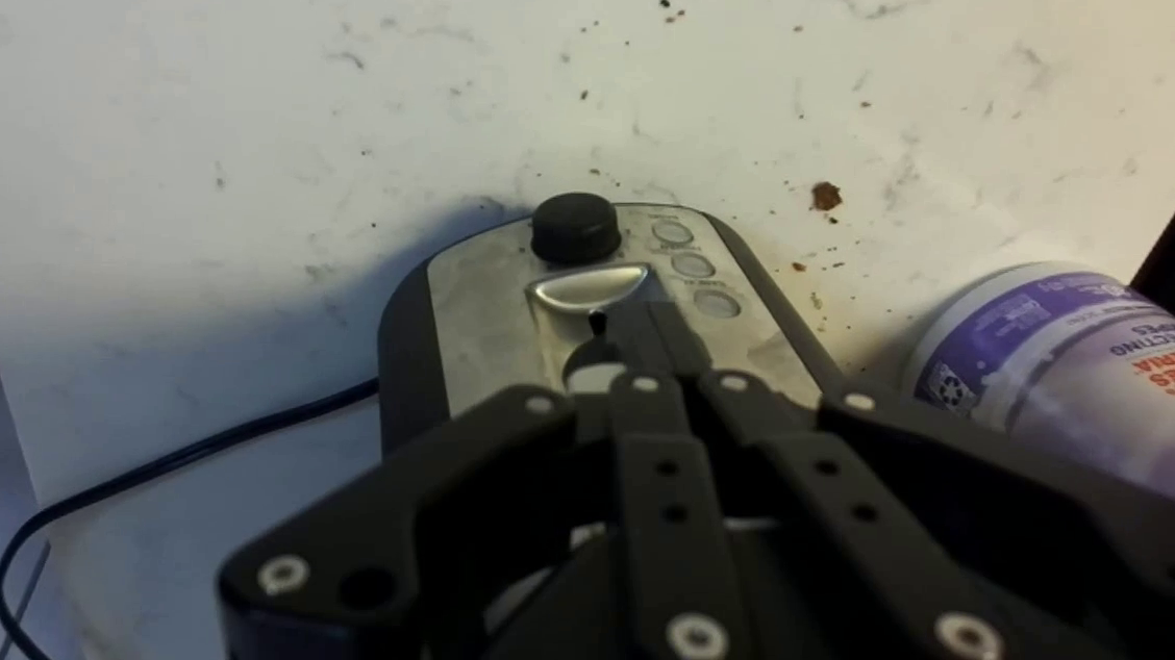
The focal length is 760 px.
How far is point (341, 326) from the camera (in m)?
0.302
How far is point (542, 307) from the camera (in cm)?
23.1
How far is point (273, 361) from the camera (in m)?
0.306
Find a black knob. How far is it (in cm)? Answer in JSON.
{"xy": [576, 232], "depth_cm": 23.5}
